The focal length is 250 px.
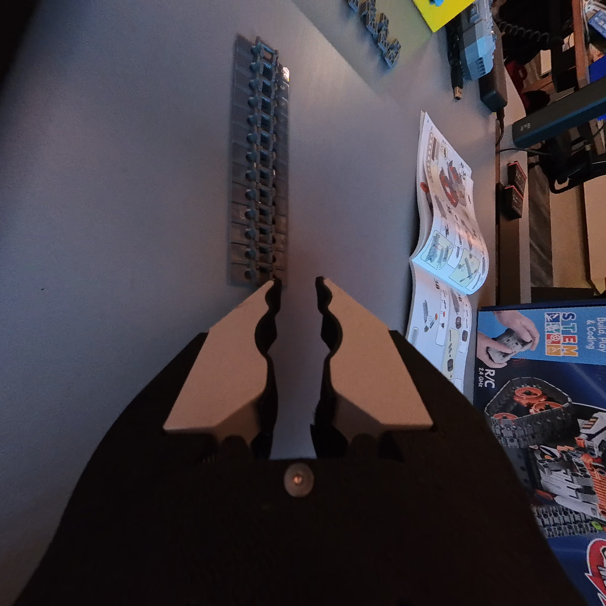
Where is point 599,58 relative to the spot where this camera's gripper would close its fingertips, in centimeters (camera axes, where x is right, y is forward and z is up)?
(167.7, 128.3, 136.6)

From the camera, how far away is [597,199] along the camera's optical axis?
4.817 metres

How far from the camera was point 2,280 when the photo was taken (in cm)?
9.5

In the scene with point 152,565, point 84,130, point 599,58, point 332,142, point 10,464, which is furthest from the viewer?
point 599,58

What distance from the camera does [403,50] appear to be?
279mm

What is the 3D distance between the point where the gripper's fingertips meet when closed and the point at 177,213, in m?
0.075

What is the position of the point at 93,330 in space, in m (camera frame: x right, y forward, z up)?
(-0.090, 0.109, -0.012)

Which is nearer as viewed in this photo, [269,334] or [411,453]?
[411,453]

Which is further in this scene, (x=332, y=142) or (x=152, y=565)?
(x=332, y=142)

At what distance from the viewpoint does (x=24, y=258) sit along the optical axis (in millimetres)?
99

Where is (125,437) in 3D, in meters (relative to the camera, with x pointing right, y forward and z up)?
(-0.043, 0.061, -0.032)

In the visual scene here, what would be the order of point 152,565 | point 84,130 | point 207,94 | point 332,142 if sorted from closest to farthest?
point 152,565
point 84,130
point 207,94
point 332,142

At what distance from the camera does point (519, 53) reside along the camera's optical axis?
2.081 m

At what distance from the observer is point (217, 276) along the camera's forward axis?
14.2cm

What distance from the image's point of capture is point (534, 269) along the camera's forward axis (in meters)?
3.172

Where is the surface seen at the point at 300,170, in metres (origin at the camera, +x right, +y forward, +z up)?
(-0.002, 0.182, 0.095)

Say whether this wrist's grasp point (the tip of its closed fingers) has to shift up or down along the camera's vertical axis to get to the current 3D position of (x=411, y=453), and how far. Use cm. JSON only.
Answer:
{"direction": "down", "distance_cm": 4.7}

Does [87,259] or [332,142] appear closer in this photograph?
[87,259]

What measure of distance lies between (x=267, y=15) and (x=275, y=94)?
0.057 m

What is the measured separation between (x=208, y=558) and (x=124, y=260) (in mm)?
119

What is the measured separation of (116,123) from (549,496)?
0.433m

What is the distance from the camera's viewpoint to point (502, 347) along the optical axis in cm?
30.6

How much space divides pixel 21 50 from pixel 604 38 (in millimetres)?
2676

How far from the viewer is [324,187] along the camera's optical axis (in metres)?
0.195

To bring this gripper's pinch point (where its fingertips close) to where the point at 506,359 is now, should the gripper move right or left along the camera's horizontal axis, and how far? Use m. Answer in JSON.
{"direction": "right", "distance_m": 0.240}

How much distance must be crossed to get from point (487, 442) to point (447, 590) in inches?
1.30
